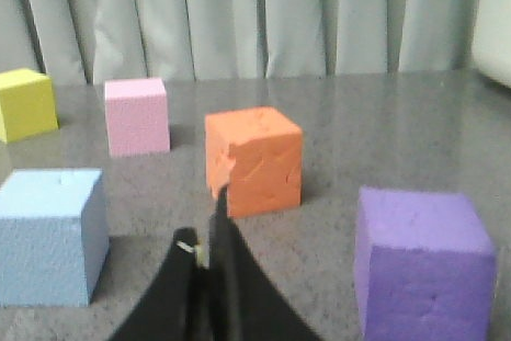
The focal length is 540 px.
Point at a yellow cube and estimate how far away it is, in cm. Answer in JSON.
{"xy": [16, 99], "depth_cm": 57.4}
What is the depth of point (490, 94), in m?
0.659
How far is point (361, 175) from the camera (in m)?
0.466
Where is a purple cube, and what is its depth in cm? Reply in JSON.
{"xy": [426, 251], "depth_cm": 26.0}
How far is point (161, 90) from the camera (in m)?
0.528
